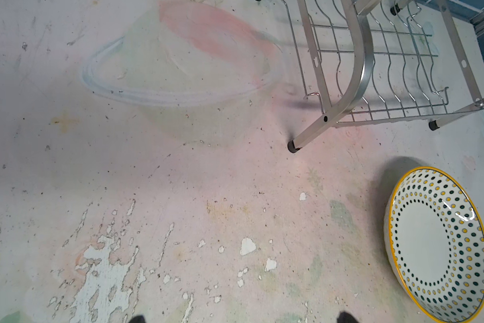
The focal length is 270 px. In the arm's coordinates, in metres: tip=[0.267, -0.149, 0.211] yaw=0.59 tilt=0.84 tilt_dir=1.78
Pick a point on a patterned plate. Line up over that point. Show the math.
Patterned plate: pixel (436, 242)
Going straight down, the gripper lands at: (164, 275)
Error right in the image ≈ 0.404 m
Error up in the image ≈ 0.034 m
Image right, in the arm's axes = (cos(yaw), sin(yaw)) = (cos(0.59), sin(0.59)) = (0.831, 0.556)
Image up, in the arm's axes = (-sin(yaw), cos(yaw)) = (-0.556, 0.831)
Move = error right * image right + error up * image up = 0.404 * (0.831, 0.556) + 0.034 * (-0.556, 0.831) = (0.317, 0.253) m
Target = tip + move = (0.267, -0.149) + (0.317, 0.253) = (0.584, 0.104) m
Distance to move = sqrt(0.317^2 + 0.253^2) = 0.406 m
Lined up before moving (within 0.02 m)? 0.406 >= 0.02, so no
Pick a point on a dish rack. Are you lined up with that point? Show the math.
Dish rack: pixel (366, 37)
Going straight down, the gripper lands at: (164, 275)
Error right in the image ≈ 0.140 m
Error up in the image ≈ 0.191 m
Image right, in the arm's axes = (cos(yaw), sin(yaw)) = (cos(0.59), sin(0.59)) = (0.831, 0.556)
Image up, in the arm's axes = (-sin(yaw), cos(yaw)) = (-0.556, 0.831)
Move = error right * image right + error up * image up = 0.140 * (0.831, 0.556) + 0.191 * (-0.556, 0.831) = (0.010, 0.237) m
Target = tip + move = (0.267, -0.149) + (0.010, 0.237) = (0.277, 0.088) m
Distance to move = sqrt(0.010^2 + 0.237^2) = 0.237 m
Lined up (within 0.02 m)? 0.237 >= 0.02, so no
